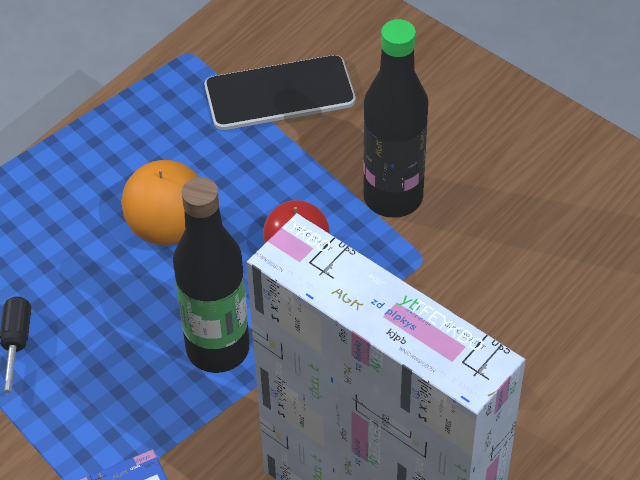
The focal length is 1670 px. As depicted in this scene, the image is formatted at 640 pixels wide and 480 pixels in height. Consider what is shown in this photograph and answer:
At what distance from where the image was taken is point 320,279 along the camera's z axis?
1.215 meters

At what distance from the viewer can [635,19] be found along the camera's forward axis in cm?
304.2

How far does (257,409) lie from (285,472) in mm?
89

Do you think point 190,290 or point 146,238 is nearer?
point 190,290

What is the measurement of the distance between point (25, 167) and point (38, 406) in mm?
286

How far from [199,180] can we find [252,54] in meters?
0.430

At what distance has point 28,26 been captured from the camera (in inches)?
120.27

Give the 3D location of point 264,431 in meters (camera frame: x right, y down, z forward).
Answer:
(-0.047, 0.163, 1.416)

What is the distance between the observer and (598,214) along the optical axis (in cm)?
164.4

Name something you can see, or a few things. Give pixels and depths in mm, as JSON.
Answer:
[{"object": "box", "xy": [371, 371], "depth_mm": 1208}, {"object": "bottle", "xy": [210, 283], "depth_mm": 1428}]

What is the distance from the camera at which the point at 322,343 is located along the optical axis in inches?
48.47

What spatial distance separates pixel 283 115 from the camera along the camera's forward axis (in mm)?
1719

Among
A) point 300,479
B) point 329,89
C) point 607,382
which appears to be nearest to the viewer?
point 300,479

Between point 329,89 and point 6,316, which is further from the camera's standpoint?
point 329,89

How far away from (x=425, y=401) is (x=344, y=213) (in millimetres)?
490

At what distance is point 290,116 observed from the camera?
1.722 metres

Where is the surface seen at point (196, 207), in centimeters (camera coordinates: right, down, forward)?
(-10.1, -2.7, 136.6)

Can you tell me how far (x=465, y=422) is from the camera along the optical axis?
1163mm
